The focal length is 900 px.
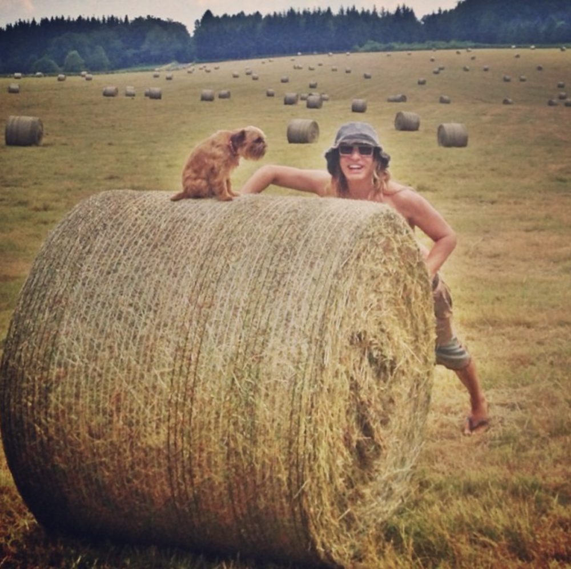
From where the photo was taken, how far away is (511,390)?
6.74m

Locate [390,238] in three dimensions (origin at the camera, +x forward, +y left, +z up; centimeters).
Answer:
(475, -55, 24)

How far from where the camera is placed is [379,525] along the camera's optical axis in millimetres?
4734

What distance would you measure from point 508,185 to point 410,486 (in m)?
12.2

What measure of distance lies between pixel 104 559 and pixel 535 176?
48.5 ft

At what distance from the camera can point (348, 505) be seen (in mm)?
4391

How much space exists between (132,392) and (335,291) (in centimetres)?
101

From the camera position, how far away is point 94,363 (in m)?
4.09

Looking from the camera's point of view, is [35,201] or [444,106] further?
[444,106]

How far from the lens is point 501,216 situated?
1347 cm

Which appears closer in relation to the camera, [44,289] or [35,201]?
[44,289]

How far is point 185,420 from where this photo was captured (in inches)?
154

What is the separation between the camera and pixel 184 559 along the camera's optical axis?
4266 millimetres

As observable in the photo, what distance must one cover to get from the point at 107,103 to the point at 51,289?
32.3 meters

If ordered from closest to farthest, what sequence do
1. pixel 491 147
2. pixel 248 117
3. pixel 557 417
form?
pixel 557 417 → pixel 491 147 → pixel 248 117

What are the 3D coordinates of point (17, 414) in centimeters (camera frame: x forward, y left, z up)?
(420, 125, -61)

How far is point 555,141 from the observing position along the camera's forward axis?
23.3 meters

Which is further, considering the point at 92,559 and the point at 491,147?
the point at 491,147

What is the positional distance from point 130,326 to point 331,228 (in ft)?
3.43

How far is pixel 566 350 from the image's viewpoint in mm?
7562

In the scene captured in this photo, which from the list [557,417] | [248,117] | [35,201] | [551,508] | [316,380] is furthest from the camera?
[248,117]

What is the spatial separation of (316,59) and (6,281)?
6250 cm

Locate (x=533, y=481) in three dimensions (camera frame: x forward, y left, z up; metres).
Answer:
(5.13, -1.41, -1.13)
